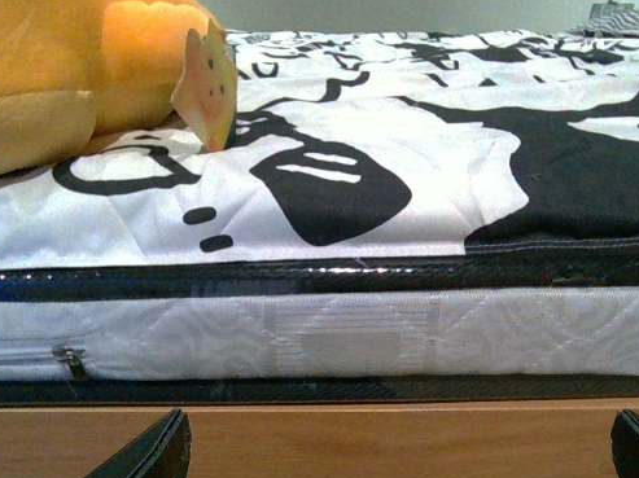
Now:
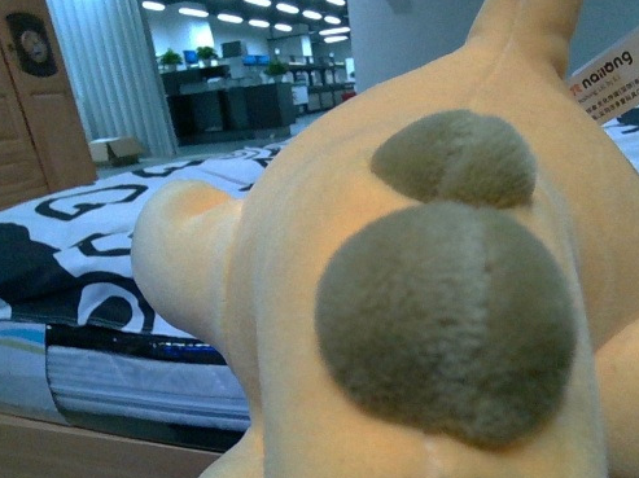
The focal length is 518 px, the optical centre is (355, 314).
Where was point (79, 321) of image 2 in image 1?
out of view
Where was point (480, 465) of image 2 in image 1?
moved
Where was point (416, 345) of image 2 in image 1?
moved
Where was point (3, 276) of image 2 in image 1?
out of view
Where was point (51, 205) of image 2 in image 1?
out of view
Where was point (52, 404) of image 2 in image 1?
out of view
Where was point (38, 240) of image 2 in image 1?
out of view
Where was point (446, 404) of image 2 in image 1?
moved
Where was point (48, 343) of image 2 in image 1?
out of view
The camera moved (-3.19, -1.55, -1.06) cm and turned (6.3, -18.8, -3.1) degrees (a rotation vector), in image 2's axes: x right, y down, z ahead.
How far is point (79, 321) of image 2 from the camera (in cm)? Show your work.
Match in image 1: out of view, so can't triangulate
Estimated depth ~ 36.4 cm
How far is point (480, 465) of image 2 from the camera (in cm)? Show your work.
Match in image 1: it moved, so can't triangulate
Estimated depth ~ 5.2 cm
